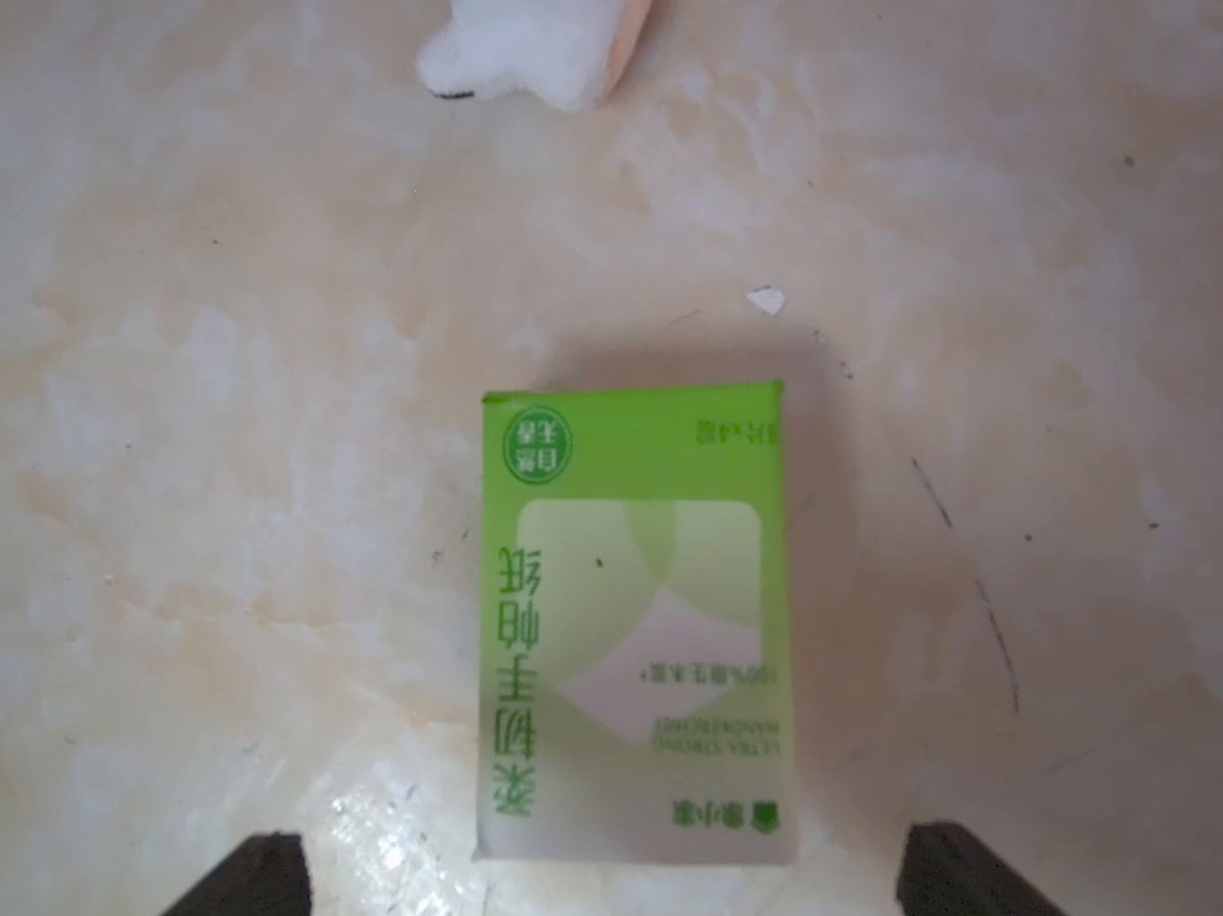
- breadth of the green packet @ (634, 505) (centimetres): 5.0
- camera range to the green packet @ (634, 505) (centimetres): 11.3
